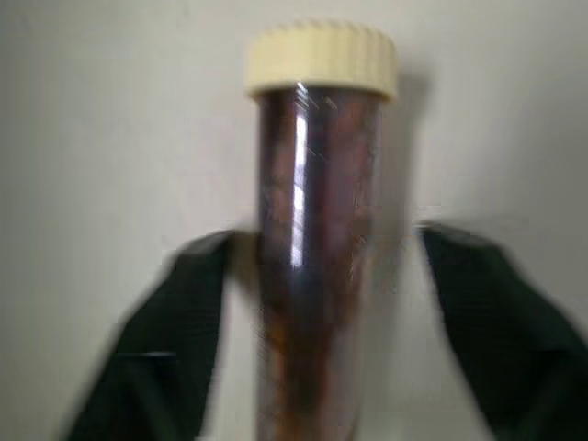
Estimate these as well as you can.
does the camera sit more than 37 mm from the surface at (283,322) Yep
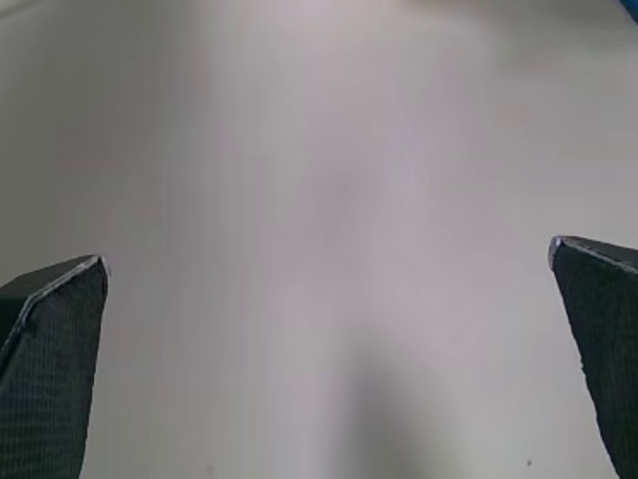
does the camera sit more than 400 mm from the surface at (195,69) Nope
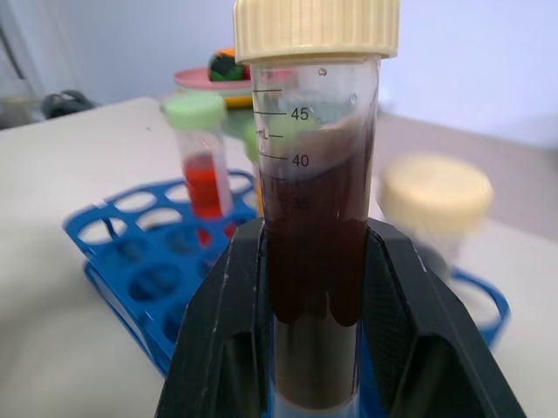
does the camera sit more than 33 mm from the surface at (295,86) Yep
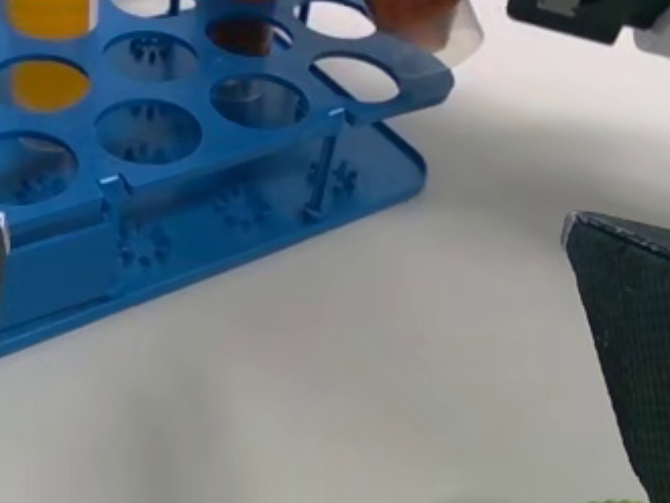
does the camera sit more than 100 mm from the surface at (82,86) Yep
